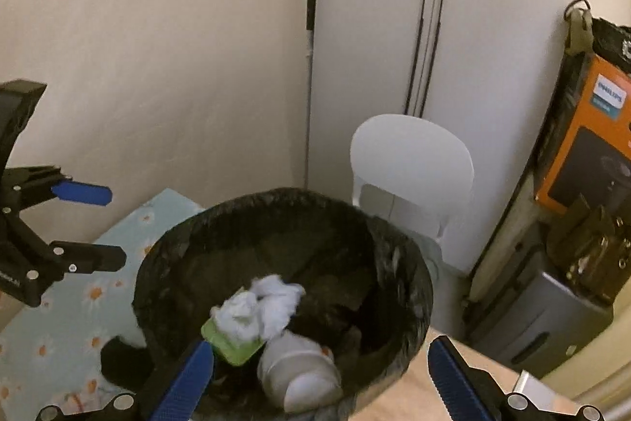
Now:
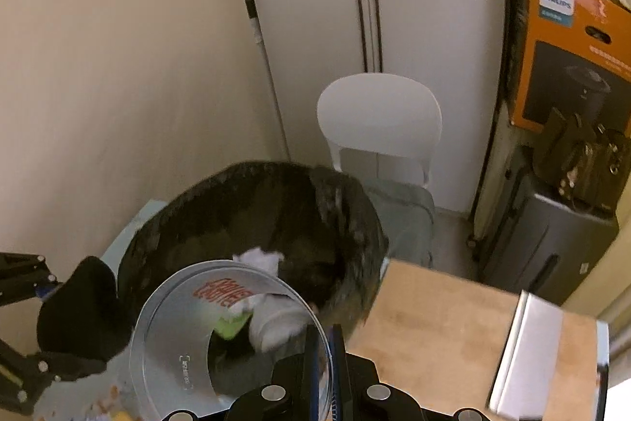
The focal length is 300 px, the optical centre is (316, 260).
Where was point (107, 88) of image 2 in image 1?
[154, 60]
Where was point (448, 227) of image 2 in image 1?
[445, 282]
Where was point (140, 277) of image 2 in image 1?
[159, 288]
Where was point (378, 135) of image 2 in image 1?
[406, 180]
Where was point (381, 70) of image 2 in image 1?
[421, 114]
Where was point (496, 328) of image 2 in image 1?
hidden
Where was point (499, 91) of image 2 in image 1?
[528, 164]
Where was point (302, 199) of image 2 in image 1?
[346, 243]
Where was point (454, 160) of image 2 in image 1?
[467, 219]
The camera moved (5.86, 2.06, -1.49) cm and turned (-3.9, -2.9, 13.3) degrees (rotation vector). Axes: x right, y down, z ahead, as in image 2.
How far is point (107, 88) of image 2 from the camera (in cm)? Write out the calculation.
In image 1: (154, 60)
Lens distortion: too large to triangulate
Depth ≈ 47.8 cm
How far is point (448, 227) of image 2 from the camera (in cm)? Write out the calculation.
In image 1: (445, 282)
Lens distortion: too large to triangulate
Depth ≈ 139.8 cm
